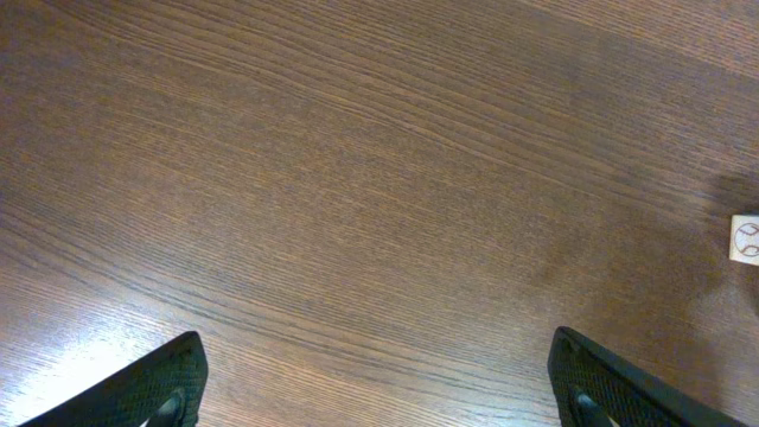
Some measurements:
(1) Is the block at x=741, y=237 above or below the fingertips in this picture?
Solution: Above.
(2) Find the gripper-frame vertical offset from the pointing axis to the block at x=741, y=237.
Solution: 51 millimeters down.
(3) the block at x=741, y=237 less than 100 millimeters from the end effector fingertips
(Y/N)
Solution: N.
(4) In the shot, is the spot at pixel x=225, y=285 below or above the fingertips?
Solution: Above.
